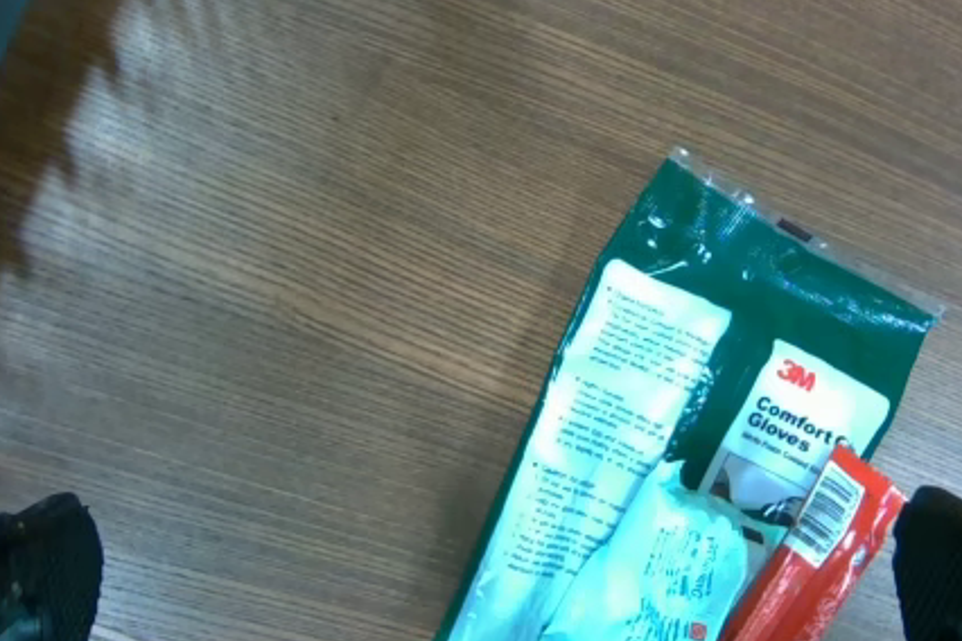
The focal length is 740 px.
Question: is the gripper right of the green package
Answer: No

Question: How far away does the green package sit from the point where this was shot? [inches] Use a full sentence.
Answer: The camera is separated from the green package by 10.7 in.

